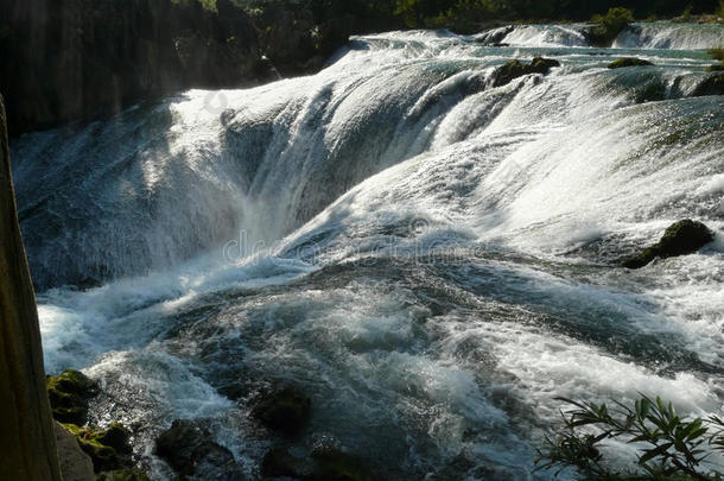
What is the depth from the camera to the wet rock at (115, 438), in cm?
425.8
